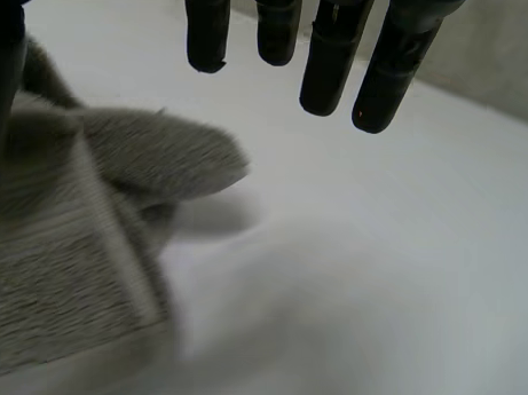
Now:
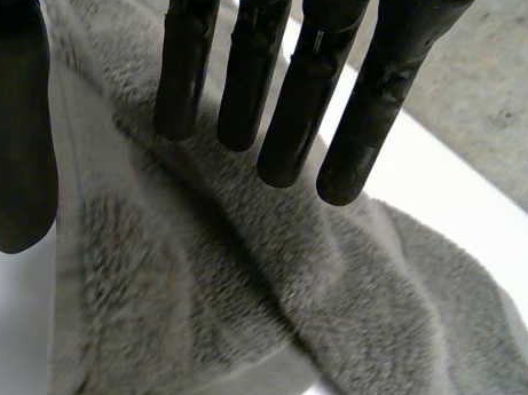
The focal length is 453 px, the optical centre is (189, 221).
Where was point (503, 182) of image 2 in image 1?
out of view
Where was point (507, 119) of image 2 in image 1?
out of view
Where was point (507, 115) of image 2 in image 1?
out of view
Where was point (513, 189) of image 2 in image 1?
out of view
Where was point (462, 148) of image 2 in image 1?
out of view
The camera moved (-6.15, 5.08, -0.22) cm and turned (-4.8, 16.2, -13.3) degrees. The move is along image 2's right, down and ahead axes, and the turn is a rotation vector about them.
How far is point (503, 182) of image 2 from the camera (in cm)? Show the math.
In image 1: out of view, so can't triangulate
Depth ≈ 61.9 cm
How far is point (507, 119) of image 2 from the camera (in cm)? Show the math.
In image 1: out of view, so can't triangulate
Depth ≈ 60.1 cm
